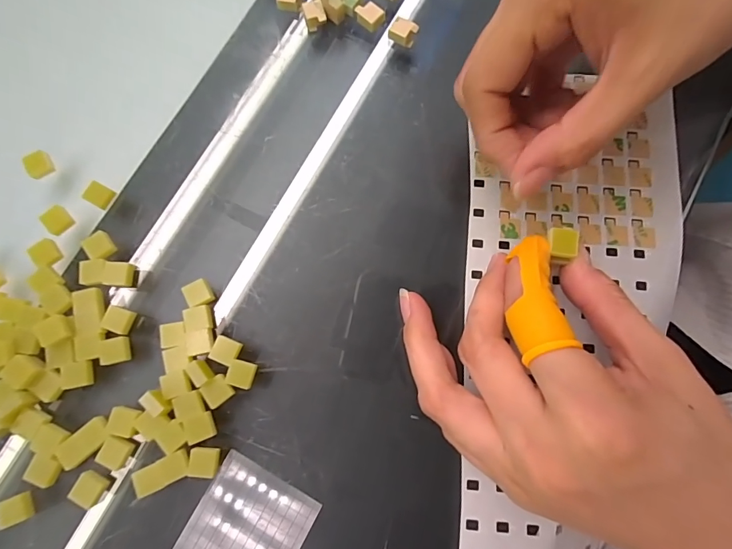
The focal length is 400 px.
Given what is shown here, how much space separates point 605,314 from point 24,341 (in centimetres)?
23.7

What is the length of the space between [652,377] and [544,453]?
47 millimetres

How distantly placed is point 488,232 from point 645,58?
0.082 metres

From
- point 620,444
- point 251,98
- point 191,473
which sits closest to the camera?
point 620,444

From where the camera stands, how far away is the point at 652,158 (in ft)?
0.619

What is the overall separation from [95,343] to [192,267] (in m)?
0.800

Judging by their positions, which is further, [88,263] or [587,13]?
[88,263]

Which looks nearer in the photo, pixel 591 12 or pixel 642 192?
pixel 591 12

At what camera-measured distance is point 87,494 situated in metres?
0.159

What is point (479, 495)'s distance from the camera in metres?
0.162

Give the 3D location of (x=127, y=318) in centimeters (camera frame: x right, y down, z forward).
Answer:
(-10.5, 1.9, 17.7)

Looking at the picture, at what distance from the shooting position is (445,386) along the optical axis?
147 mm

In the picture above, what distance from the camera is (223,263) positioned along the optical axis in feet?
3.091

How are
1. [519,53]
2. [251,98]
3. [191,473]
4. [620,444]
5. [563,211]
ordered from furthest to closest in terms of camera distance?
[251,98] → [563,211] → [191,473] → [519,53] → [620,444]

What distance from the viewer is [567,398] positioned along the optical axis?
0.121 meters

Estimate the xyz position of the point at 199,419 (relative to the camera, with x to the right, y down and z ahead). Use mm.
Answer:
(-69, 60, 166)

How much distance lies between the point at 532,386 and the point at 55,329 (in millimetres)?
190

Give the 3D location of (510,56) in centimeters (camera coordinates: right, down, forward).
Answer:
(4.9, -7.4, 13.7)

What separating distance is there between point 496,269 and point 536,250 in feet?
0.056

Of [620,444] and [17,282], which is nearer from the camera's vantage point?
[620,444]

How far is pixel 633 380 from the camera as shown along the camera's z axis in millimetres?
135

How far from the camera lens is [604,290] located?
152mm

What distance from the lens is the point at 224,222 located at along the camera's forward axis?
964mm
